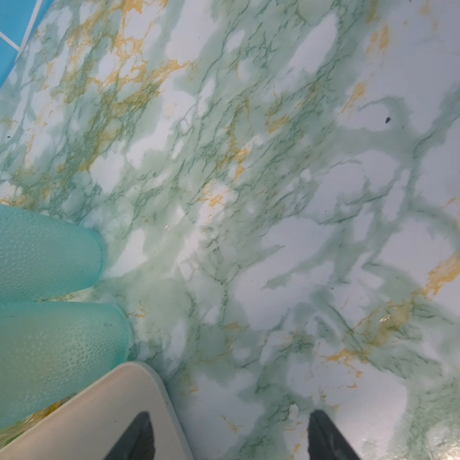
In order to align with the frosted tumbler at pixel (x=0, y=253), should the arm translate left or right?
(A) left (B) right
A
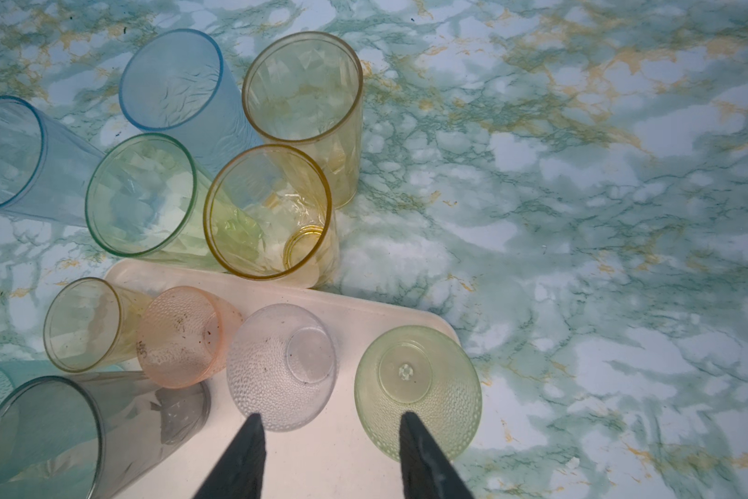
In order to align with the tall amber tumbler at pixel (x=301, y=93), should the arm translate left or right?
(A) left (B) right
A
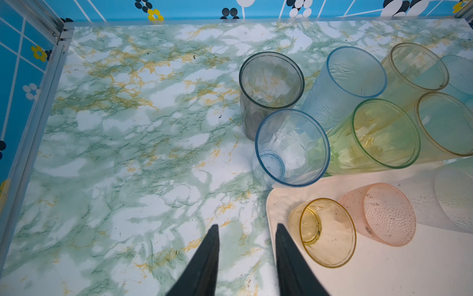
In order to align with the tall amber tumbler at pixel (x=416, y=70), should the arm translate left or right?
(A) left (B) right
B
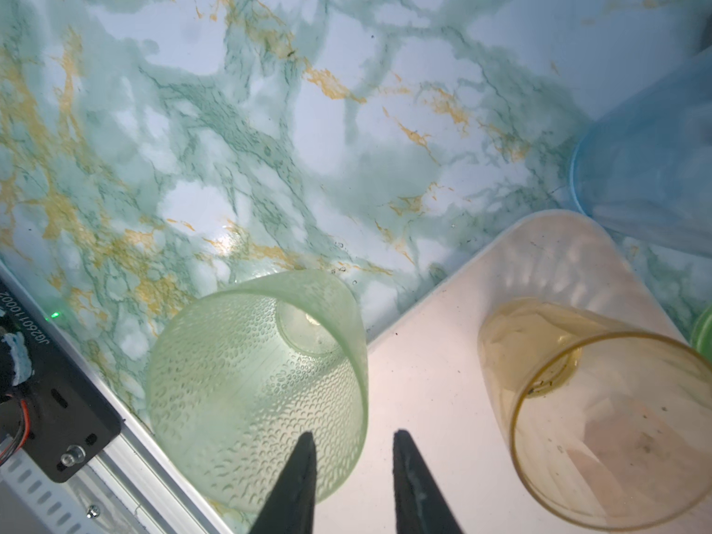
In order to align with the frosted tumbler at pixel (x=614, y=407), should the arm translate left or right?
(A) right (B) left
A
